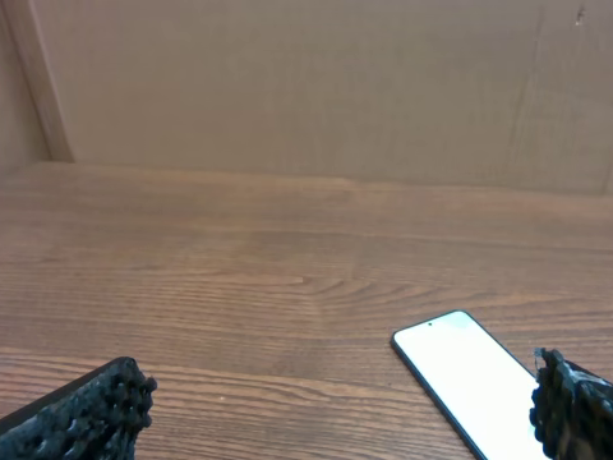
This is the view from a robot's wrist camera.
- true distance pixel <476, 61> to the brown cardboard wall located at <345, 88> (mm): 175
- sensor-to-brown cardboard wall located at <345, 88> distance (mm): 565
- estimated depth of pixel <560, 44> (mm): 491
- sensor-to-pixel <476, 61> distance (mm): 519
